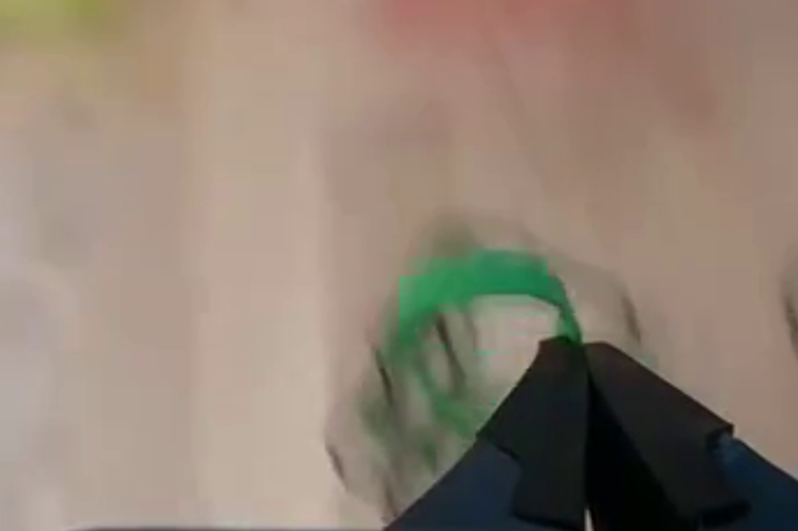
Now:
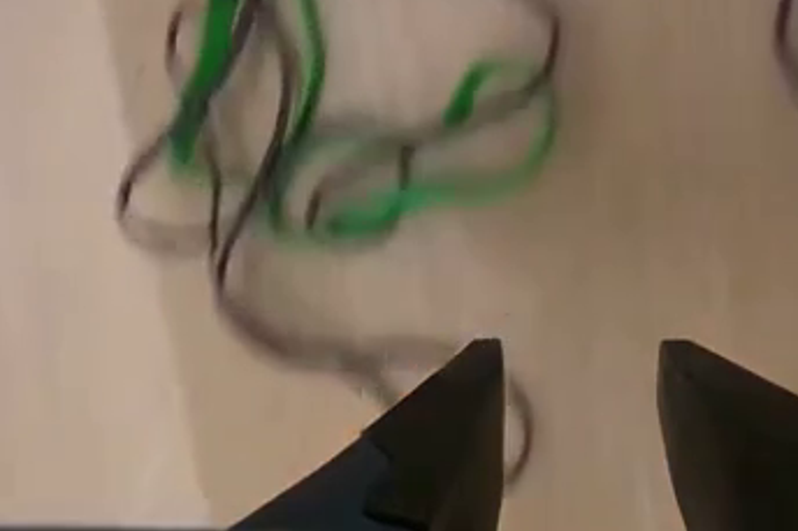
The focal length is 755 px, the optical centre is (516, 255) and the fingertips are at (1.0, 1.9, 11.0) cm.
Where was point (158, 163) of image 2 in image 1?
[350, 417]
